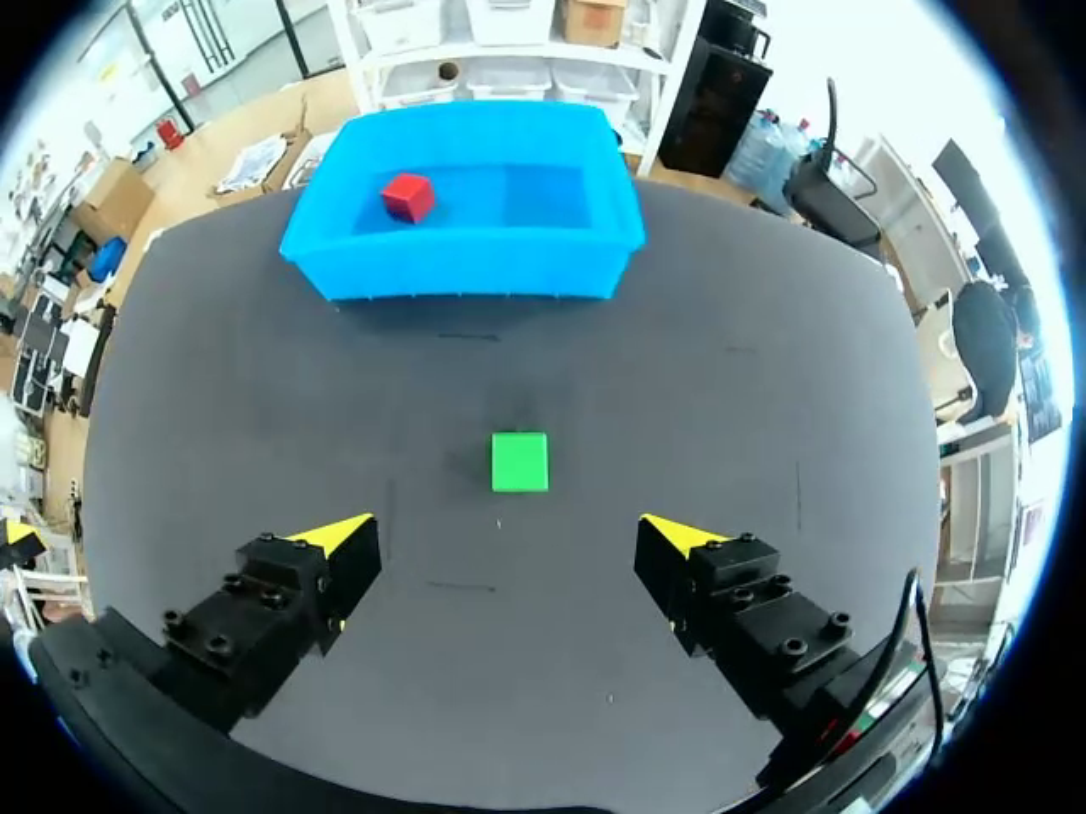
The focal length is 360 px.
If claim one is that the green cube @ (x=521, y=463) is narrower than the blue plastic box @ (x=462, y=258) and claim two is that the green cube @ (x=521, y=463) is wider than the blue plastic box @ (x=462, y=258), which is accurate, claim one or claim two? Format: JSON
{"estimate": "claim one"}
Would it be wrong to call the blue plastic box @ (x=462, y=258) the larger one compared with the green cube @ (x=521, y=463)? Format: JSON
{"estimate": "no"}
